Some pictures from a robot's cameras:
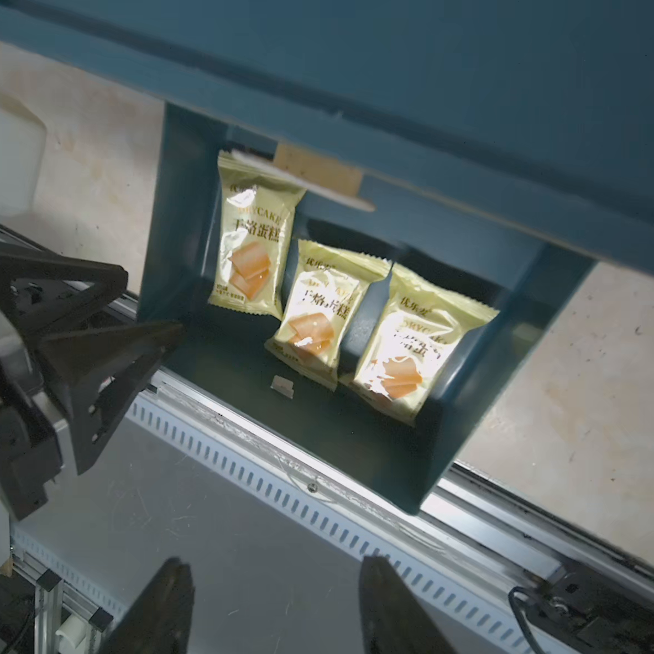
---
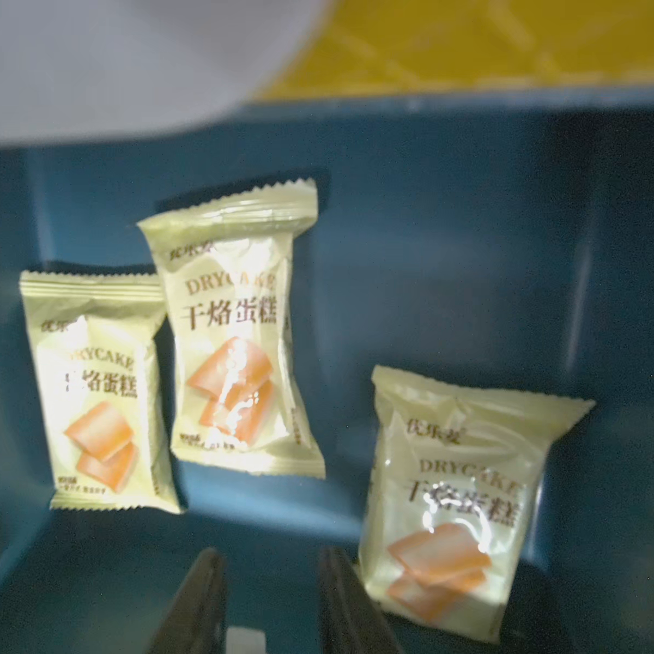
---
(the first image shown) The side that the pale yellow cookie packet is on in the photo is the right.
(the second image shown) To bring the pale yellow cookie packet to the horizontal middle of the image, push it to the right.
